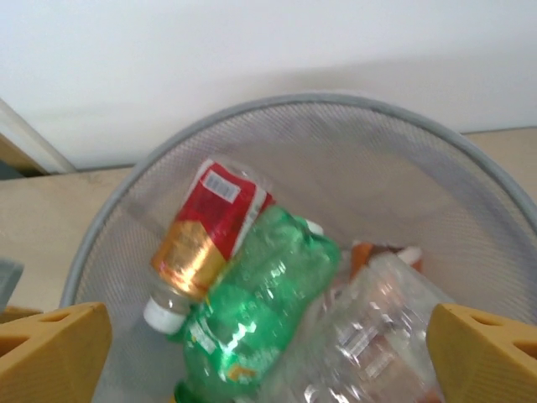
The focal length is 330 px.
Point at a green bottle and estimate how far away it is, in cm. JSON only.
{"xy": [237, 333], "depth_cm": 19.3}
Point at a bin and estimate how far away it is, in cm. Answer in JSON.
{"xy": [364, 167], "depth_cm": 25.5}
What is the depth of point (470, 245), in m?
0.21
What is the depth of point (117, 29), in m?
0.41
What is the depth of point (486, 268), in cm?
20.3
